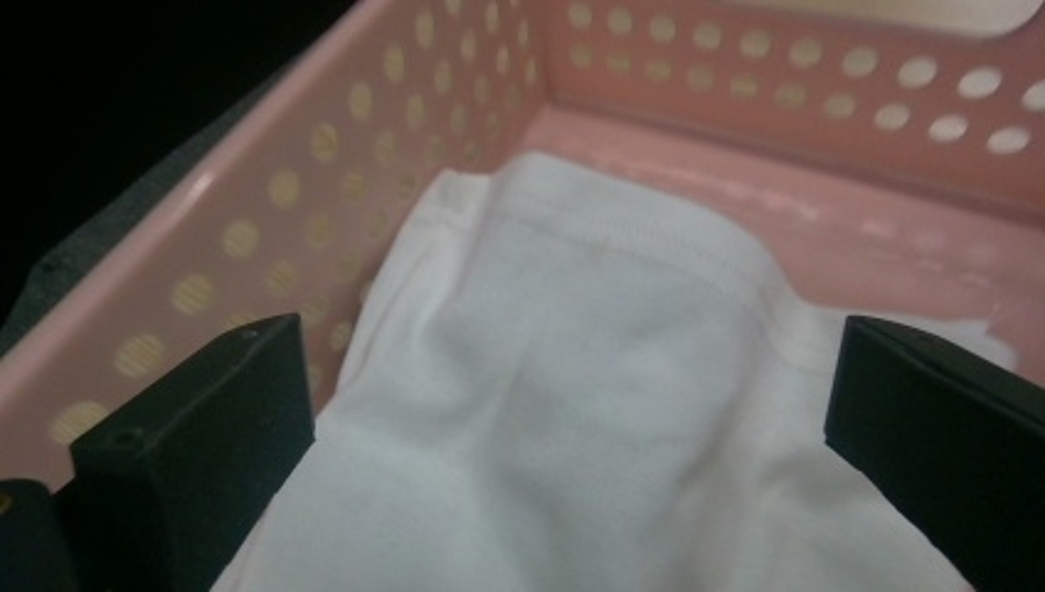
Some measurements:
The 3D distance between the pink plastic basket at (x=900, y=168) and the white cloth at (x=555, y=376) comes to 13.9 centimetres.
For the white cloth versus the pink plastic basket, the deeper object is the pink plastic basket.
